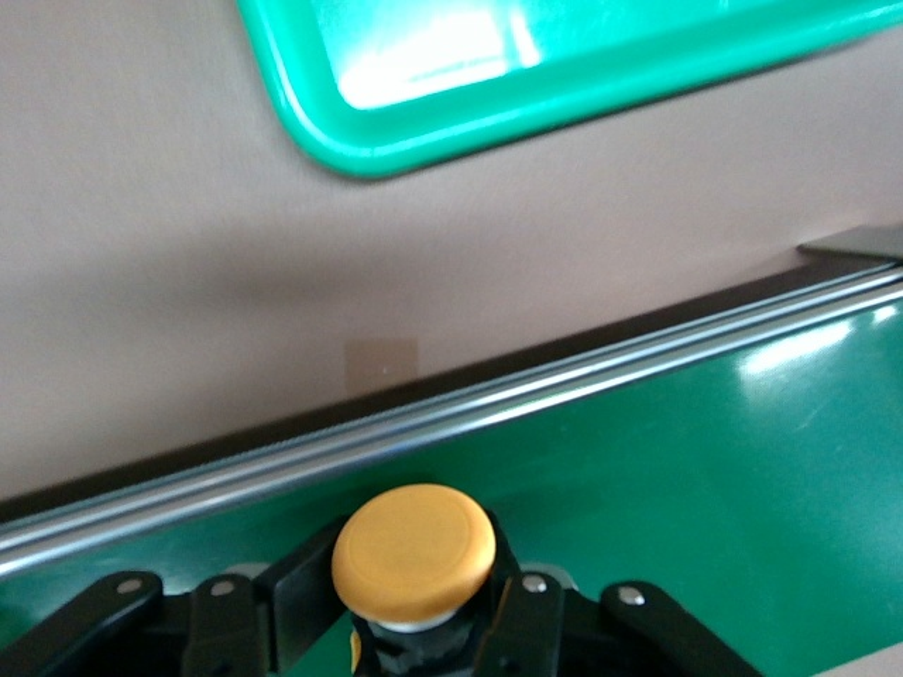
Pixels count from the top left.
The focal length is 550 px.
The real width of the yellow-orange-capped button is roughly 37 millimeters.
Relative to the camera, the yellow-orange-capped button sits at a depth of 124 millimeters.
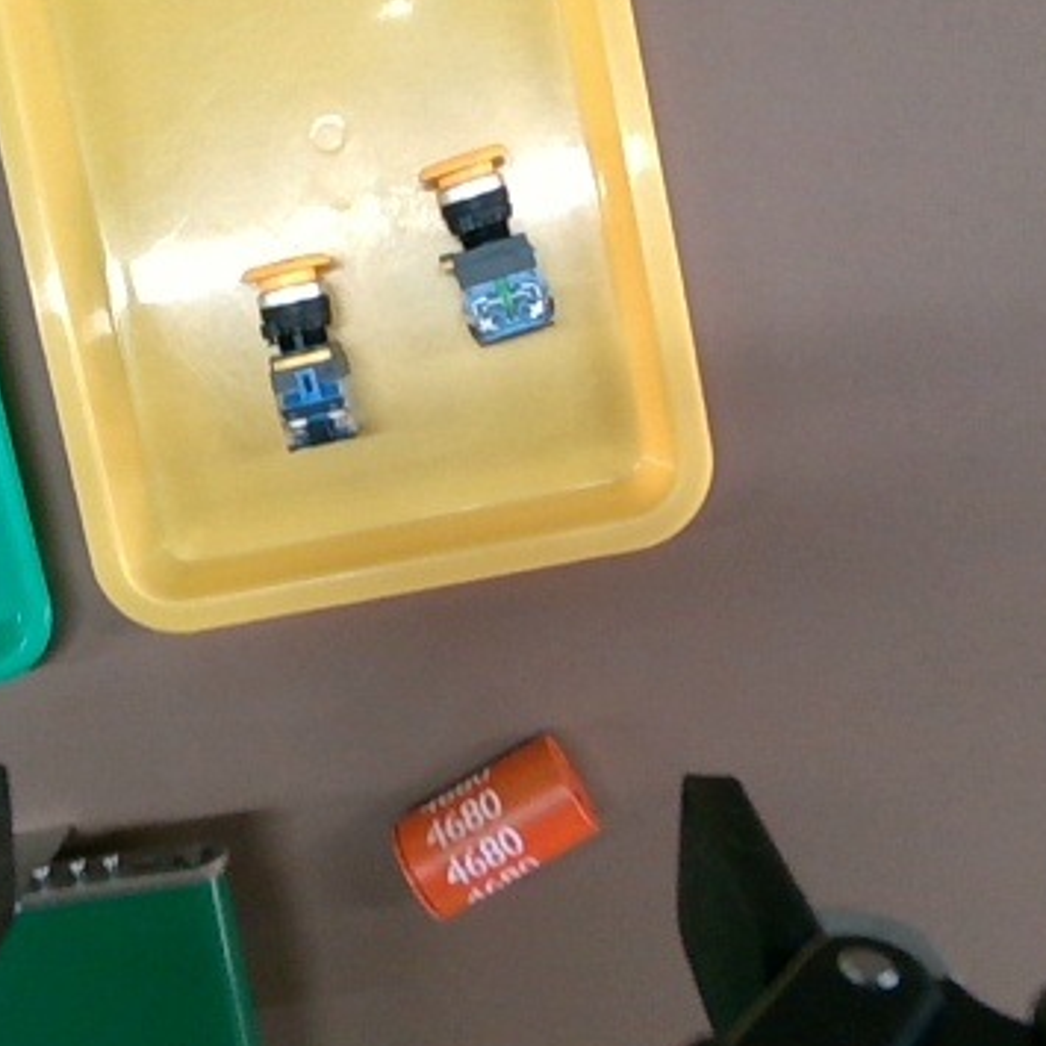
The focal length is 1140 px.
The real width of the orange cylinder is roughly 46 millimeters.
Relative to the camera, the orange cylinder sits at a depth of 478 millimeters.
